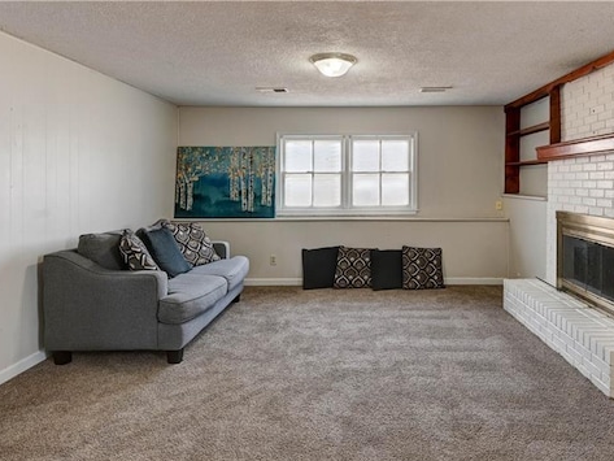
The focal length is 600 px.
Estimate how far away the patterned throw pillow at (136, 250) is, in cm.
438.3
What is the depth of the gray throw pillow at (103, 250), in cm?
431.2
